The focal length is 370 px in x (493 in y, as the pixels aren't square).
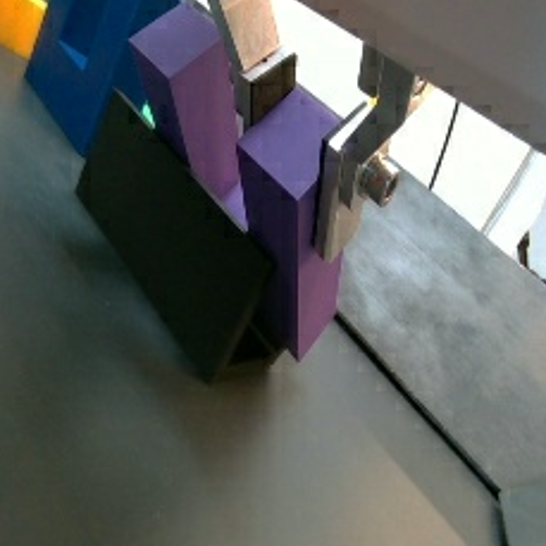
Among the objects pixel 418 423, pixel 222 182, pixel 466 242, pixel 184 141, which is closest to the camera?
pixel 184 141

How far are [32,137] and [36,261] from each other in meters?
0.11

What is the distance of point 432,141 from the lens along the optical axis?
1.23 m

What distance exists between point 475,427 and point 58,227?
1.115 feet

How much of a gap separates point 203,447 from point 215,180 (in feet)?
0.34

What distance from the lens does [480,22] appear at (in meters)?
0.06

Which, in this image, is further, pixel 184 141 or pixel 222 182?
pixel 222 182

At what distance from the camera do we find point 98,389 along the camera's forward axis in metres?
0.12

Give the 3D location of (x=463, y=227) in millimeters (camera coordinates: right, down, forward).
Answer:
(225, -40, 437)

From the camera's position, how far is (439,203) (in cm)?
45.4

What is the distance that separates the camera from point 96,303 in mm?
150

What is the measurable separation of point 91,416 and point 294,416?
10.4 cm

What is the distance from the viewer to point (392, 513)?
0.18 m

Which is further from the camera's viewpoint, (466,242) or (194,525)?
(466,242)

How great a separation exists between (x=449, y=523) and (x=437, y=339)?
174mm

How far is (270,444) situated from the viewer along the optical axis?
158 mm

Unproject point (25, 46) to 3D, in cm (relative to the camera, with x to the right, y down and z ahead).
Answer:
(-21.3, -14.6, 32.0)

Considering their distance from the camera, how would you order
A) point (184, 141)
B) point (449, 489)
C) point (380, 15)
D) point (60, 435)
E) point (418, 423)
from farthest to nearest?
point (418, 423), point (449, 489), point (184, 141), point (60, 435), point (380, 15)

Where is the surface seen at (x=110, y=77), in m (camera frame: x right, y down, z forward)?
(-0.104, -0.095, 0.240)

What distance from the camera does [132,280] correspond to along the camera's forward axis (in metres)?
0.18

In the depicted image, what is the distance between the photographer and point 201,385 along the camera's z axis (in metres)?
0.16

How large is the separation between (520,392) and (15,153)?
0.42 metres

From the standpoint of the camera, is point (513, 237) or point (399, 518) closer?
point (399, 518)
